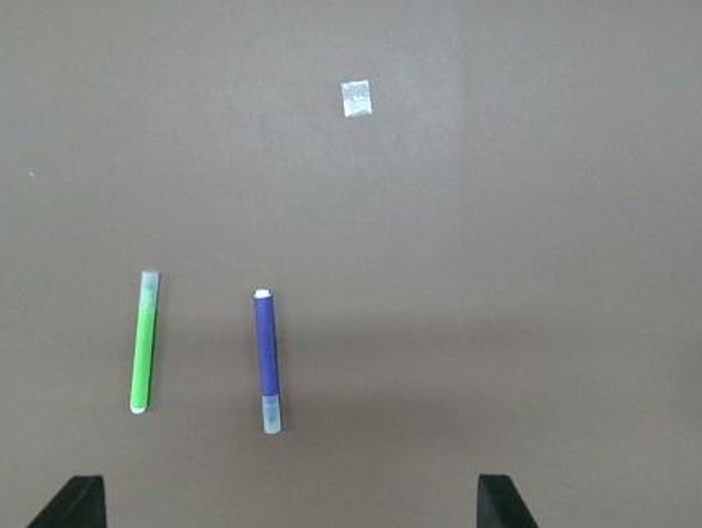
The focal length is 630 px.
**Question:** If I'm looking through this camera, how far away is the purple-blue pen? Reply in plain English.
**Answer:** The z-distance from the camera to the purple-blue pen is 570 mm.

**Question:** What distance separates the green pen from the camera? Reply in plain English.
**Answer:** The photo places the green pen at a depth of 572 mm.

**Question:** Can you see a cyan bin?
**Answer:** No.

